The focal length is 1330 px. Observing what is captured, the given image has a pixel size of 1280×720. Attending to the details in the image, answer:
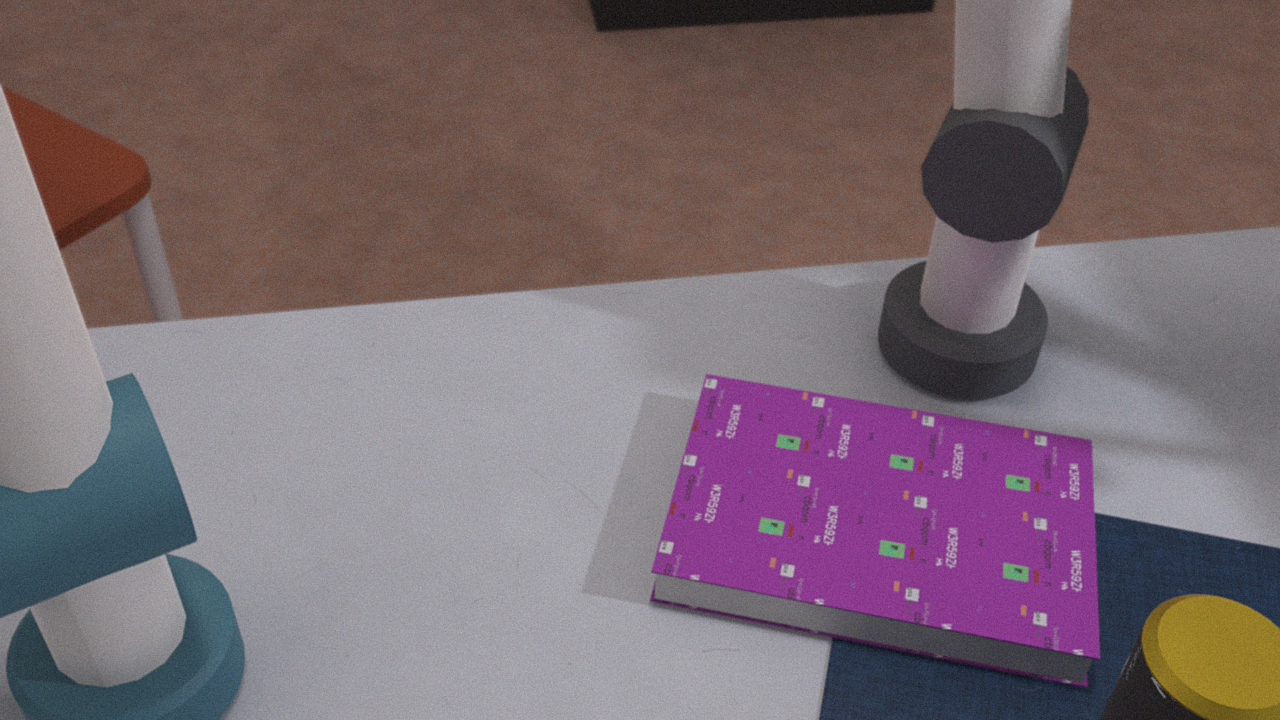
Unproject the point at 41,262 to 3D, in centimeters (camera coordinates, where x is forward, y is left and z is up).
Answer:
(43.4, 19.6, 3.2)

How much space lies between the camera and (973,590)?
59.9 centimetres

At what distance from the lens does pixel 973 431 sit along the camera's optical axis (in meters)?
0.674

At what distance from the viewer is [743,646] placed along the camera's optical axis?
0.602m

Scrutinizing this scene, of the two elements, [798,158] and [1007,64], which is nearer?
[1007,64]

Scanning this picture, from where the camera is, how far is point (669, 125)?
2.155m

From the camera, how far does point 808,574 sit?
60.4 cm

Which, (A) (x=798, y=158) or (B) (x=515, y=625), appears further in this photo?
(A) (x=798, y=158)

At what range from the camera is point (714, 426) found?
2.204 feet

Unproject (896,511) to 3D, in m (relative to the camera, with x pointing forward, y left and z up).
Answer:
(0.633, -0.122, -0.072)

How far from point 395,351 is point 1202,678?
1.501ft

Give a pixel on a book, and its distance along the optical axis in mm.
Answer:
(886,529), 625 mm

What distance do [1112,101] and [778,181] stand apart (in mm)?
638

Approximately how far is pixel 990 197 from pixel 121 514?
1.358 ft

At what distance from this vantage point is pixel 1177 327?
774mm

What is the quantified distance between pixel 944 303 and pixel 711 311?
138 mm

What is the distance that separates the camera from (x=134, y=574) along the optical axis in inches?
20.07

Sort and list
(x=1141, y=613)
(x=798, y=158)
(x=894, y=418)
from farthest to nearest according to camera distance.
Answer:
(x=798, y=158)
(x=894, y=418)
(x=1141, y=613)
